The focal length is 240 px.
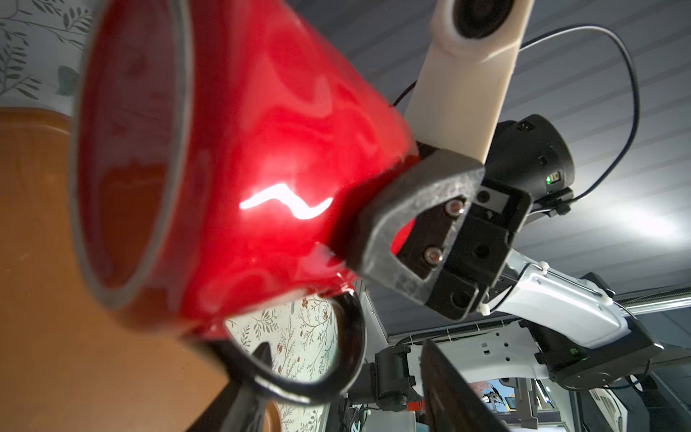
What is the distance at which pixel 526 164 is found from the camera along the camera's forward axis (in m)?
0.17

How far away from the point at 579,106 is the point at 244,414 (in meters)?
0.71

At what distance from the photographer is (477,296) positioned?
4.66 inches

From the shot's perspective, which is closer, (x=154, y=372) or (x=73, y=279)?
(x=73, y=279)

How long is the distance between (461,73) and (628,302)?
34.91 inches

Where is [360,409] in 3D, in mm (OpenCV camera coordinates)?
(28, 362, 485)

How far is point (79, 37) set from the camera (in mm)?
226

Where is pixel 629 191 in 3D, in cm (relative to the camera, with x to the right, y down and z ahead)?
(63.0, -5.1, 53.7)

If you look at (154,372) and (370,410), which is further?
(370,410)

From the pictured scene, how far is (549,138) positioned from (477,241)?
10.2cm

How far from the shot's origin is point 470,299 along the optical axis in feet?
0.37

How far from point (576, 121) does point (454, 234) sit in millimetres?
623

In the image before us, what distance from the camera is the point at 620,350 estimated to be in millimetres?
268

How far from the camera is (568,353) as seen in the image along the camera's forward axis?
1.001ft

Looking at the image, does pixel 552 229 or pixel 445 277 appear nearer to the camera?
pixel 445 277

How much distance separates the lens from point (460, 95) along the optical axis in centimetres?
11.5

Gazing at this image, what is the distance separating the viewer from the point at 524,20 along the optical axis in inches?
3.64
